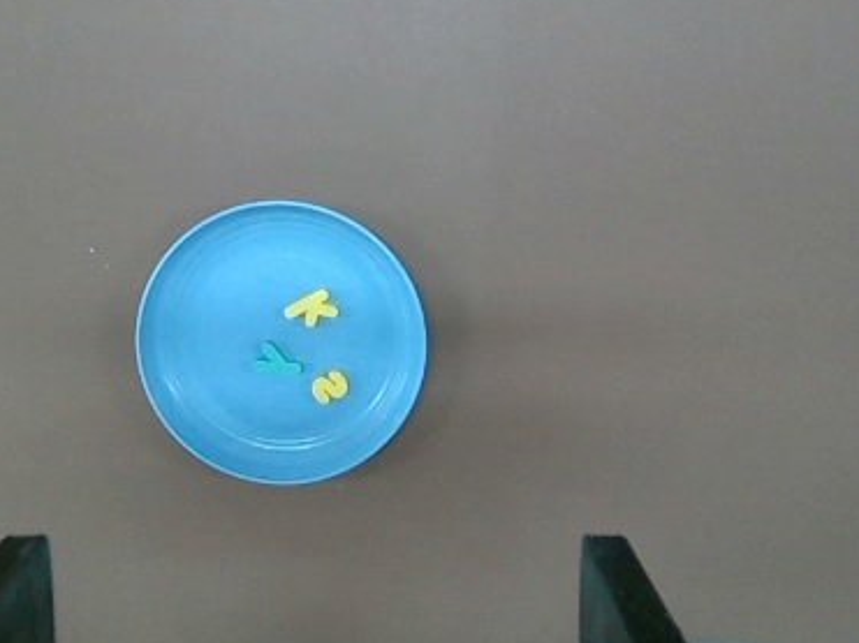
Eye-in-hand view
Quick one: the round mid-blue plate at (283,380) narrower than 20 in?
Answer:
Yes
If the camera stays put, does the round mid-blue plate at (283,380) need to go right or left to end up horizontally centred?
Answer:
right
